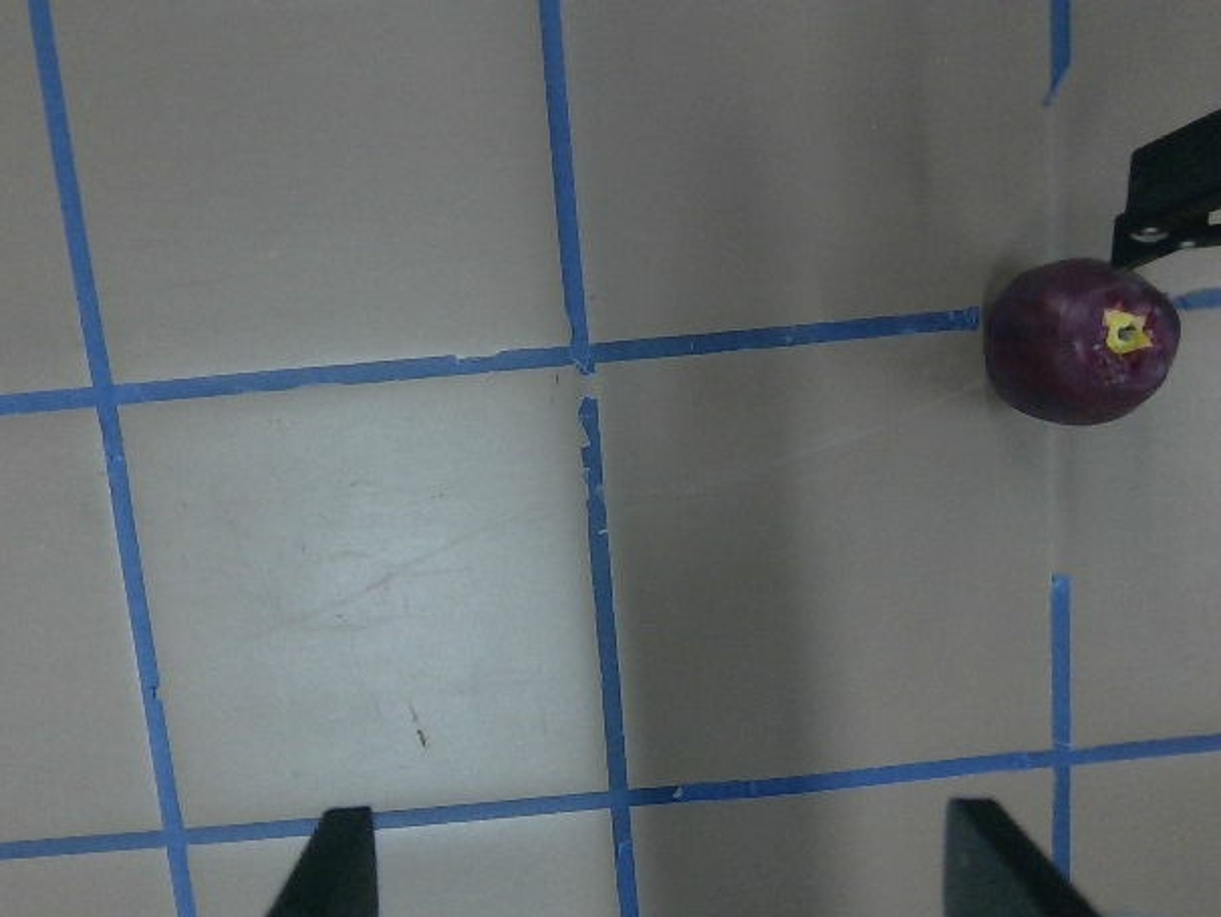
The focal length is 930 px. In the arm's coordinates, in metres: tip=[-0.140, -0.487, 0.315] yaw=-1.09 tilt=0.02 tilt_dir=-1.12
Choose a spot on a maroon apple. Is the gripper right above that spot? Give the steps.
Maroon apple: pixel (1080, 339)
Where the gripper would land: (595, 529)
Gap right in the picture ≈ 0.206 m
Gap up in the picture ≈ 0.089 m
Picture right, in the arm's axes = (cos(yaw), sin(yaw)) = (cos(-1.09), sin(-1.09)) = (0.462, -0.887)
Picture up, in the arm's axes = (-sin(yaw), cos(yaw)) = (0.887, 0.462)
Move = gap right × picture right + gap up × picture up = 0.206 × (0.462, -0.887) + 0.089 × (0.887, 0.462) = (0.174, -0.142) m
Target = tip + move = (-0.140, -0.487) + (0.174, -0.142) = (0.034, -0.629) m
Distance to move = √(0.174² + (-0.142)²) = 0.225 m
Lined up (within 0.02 m)? 0.225 ≥ 0.02, so no
